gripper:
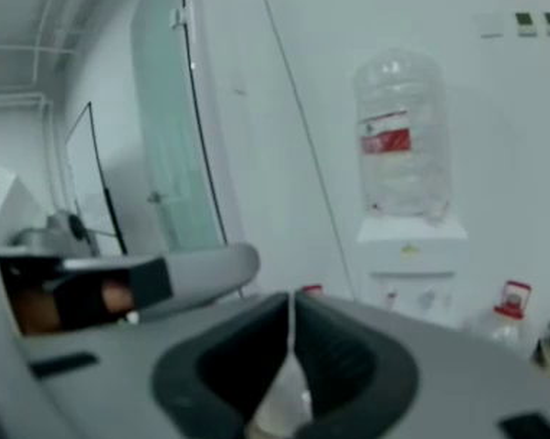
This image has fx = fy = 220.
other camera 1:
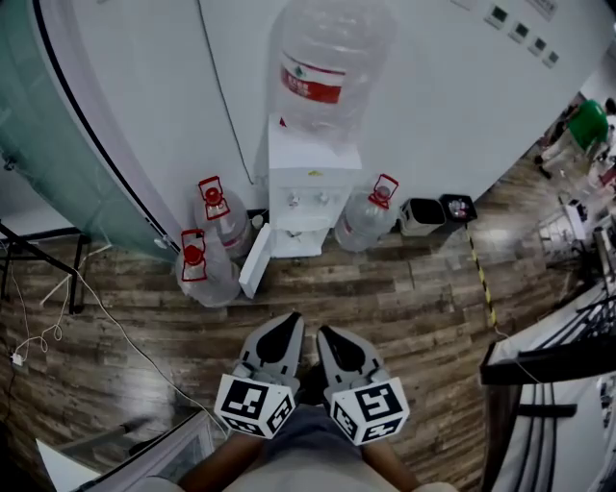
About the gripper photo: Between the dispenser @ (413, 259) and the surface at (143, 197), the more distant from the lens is the surface at (143, 197).
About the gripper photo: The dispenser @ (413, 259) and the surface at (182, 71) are 37.9 inches apart.
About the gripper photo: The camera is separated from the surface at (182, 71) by 25.8 inches.
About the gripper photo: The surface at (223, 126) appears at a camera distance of 29.4 inches.
